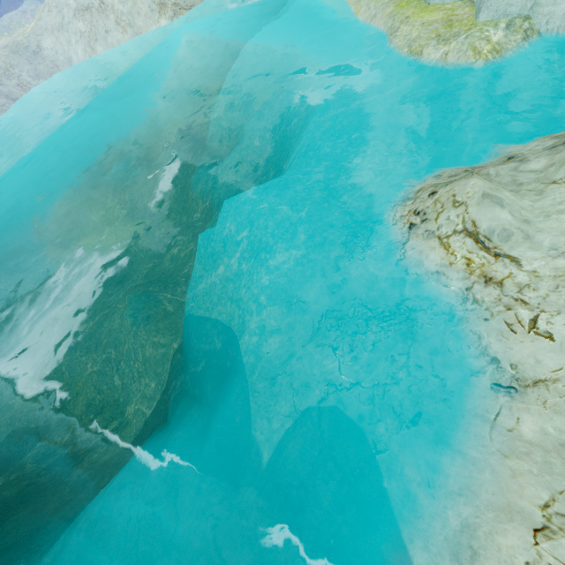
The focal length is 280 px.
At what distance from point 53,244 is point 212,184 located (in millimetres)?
13639

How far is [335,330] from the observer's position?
5.88m

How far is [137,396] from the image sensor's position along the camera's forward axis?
12.5m

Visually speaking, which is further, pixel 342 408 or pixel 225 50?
pixel 225 50

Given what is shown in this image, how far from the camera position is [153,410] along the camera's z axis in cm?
1132

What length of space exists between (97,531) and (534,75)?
1570cm

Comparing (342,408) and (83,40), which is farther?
(83,40)

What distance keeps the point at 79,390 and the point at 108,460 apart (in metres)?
5.21

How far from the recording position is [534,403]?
3707mm

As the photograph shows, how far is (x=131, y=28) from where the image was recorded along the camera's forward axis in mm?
25922

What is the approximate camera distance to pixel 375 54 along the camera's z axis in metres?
11.4

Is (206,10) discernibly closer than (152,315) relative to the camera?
No

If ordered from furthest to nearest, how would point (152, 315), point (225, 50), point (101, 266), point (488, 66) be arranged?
1. point (225, 50)
2. point (101, 266)
3. point (152, 315)
4. point (488, 66)

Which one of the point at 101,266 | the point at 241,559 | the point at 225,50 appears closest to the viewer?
the point at 241,559

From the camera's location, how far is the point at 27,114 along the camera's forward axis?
2439 cm

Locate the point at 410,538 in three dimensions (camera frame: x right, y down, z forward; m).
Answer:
(1.64, 3.28, 3.62)

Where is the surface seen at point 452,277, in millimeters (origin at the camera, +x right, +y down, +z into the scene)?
(3067, -88, 5098)

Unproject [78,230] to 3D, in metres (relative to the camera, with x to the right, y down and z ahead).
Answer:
(-15.15, -3.83, 20.94)

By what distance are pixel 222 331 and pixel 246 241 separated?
2.80 metres

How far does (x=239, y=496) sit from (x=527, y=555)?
416 centimetres

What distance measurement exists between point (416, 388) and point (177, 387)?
8240mm

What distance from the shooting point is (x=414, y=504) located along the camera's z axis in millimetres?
3824

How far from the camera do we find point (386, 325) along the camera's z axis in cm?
532
